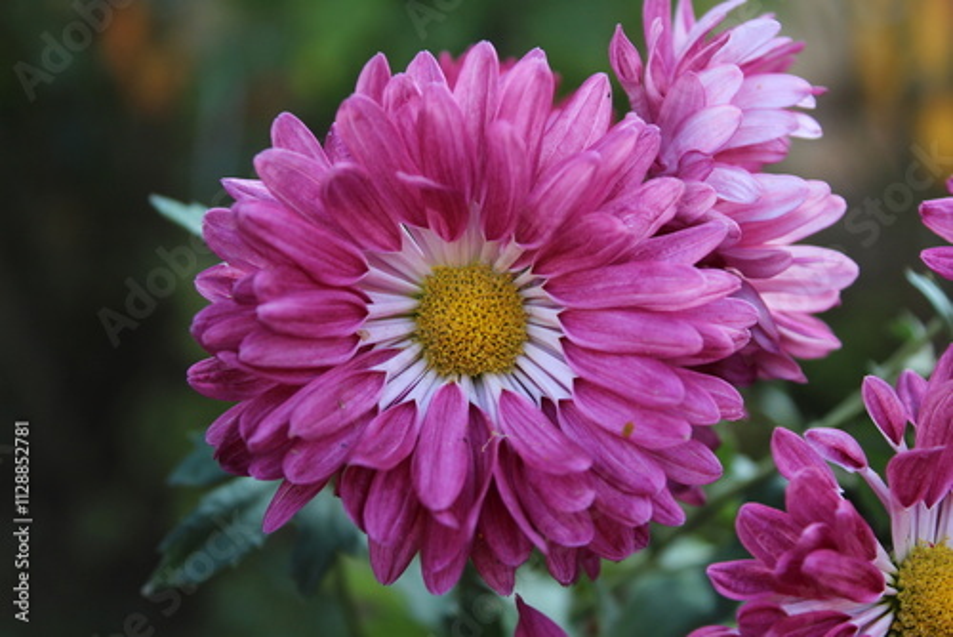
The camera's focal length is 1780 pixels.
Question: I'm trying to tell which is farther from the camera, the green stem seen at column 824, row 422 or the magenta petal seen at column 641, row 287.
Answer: It would be the green stem.

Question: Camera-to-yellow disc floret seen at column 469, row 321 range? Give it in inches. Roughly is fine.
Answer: Depth: 9 inches.

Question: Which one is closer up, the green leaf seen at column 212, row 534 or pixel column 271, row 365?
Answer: I'd say pixel column 271, row 365.

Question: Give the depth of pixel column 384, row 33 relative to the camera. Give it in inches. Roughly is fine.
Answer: About 15 inches.

